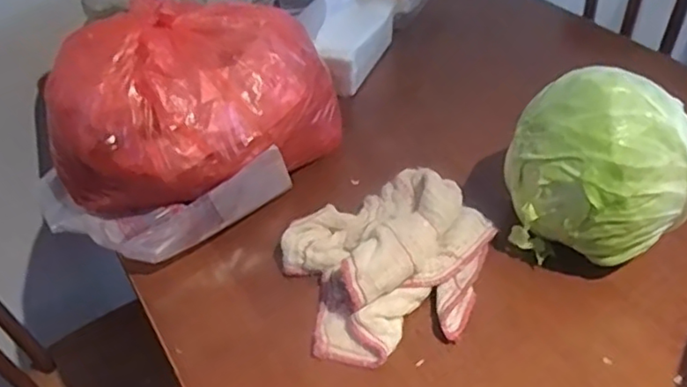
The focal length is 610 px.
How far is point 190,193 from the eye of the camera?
48.4cm

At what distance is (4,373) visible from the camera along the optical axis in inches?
29.17

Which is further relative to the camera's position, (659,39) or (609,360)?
(659,39)

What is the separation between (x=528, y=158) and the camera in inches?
17.00

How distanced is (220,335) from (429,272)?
0.157m

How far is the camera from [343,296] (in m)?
0.449

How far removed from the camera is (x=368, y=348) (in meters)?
0.410

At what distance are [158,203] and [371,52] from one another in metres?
0.293

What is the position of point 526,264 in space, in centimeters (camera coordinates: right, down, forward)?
(14.1, 5.4, 46.4)

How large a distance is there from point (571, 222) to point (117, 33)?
0.365m

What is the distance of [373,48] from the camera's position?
666 millimetres

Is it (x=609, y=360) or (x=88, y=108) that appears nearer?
(x=609, y=360)

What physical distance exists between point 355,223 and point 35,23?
445mm

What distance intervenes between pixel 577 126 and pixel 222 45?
27.7 centimetres

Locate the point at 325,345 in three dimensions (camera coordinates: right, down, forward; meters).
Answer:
(-0.012, 0.104, 0.418)

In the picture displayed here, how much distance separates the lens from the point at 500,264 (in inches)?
18.31

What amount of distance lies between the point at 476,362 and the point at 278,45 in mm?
290

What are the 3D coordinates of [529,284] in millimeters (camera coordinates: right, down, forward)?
(139, 68, 451)

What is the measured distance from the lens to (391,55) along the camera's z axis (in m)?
0.726

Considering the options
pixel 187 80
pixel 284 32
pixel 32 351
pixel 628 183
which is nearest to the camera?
pixel 628 183

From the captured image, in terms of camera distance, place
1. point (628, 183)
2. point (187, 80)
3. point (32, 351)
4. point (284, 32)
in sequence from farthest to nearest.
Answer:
point (32, 351) → point (284, 32) → point (187, 80) → point (628, 183)

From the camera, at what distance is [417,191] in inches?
19.52

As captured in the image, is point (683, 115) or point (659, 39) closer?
point (683, 115)
